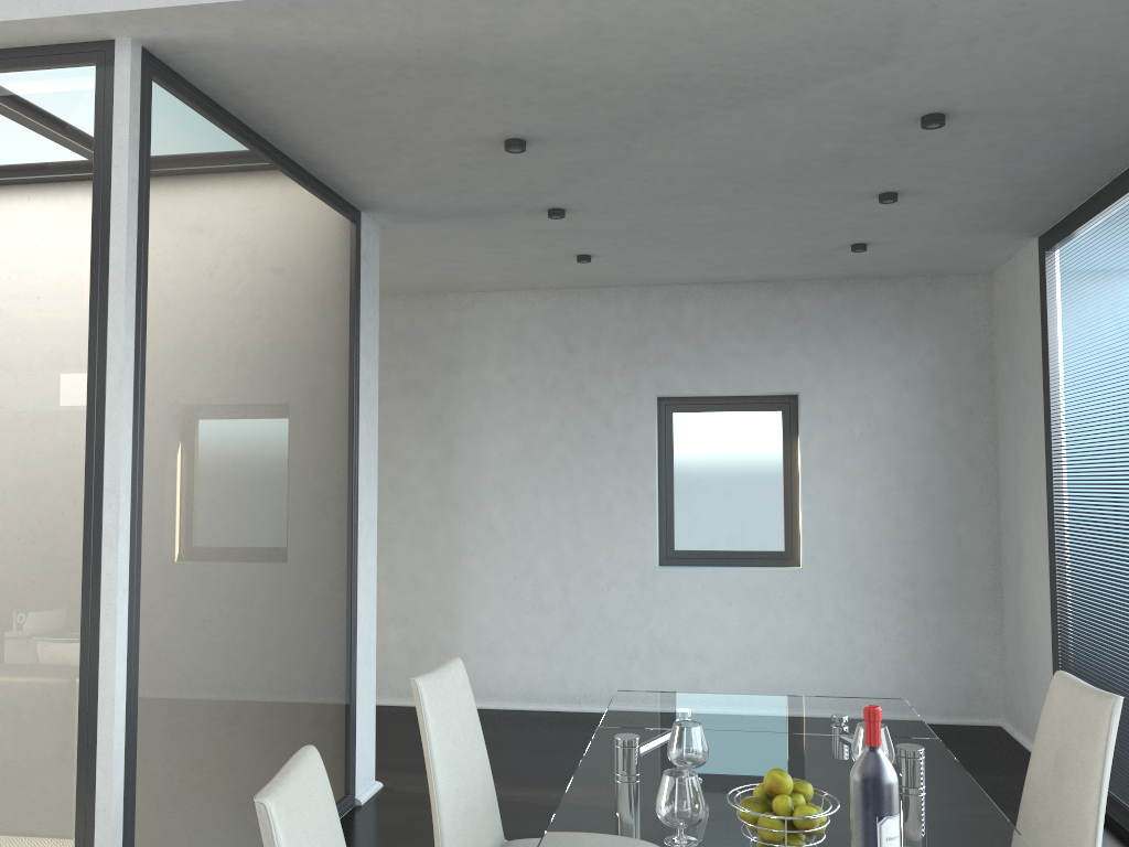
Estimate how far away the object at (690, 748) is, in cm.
230.0
